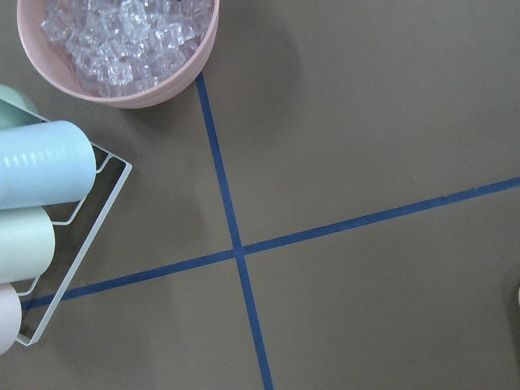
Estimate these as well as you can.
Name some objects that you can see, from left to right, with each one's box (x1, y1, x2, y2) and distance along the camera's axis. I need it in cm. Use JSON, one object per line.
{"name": "light blue cup", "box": [0, 121, 96, 210], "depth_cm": 31.0}
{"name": "white cup", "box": [0, 207, 55, 284], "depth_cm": 32.2}
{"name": "white cup", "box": [0, 284, 22, 355], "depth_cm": 32.9}
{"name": "pink bowl", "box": [17, 0, 219, 109], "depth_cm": 37.3}

